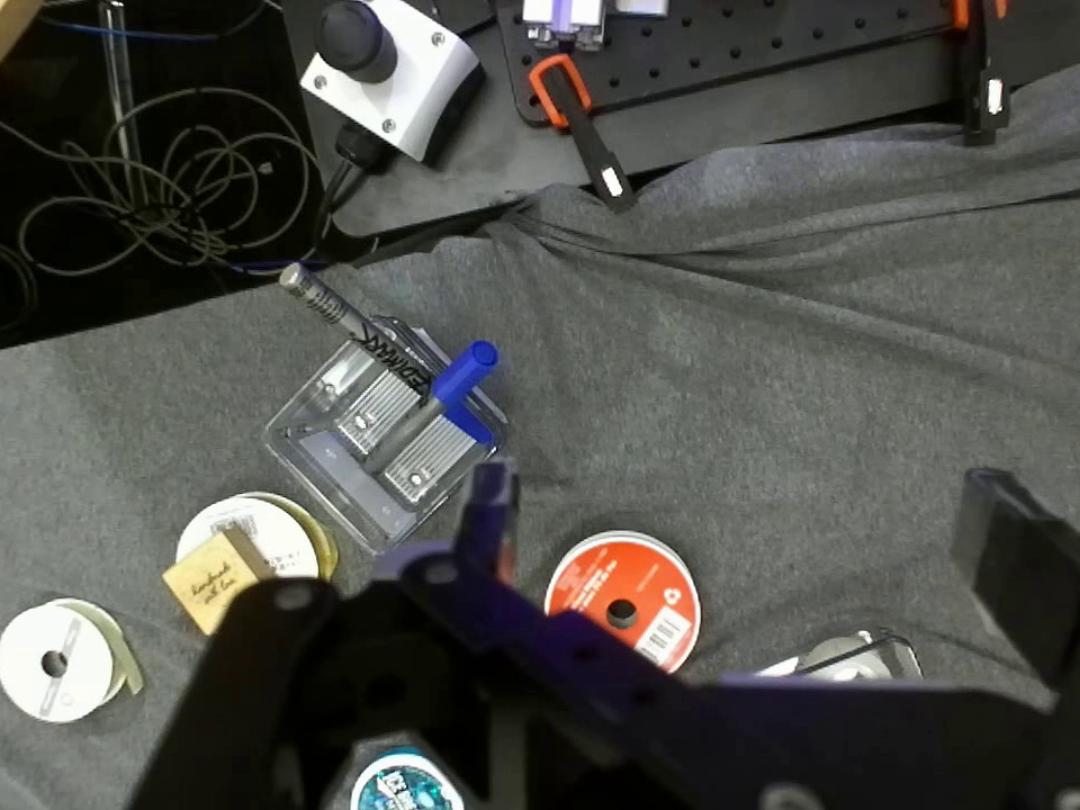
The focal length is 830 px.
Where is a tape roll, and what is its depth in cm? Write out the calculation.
Location: (64, 656)
Edge pixels: (1, 687), (121, 633)
Span in the image = sqrt((121 - 1)^2 + (687 - 633)^2) = 132 px
True span ≈ 9.7 cm
Depth = focal length * true span / span in the image = 830 * 9.7 / 132 = 61.0 cm
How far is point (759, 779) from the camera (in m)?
0.072
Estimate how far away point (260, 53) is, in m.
1.425
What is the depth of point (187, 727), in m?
0.085
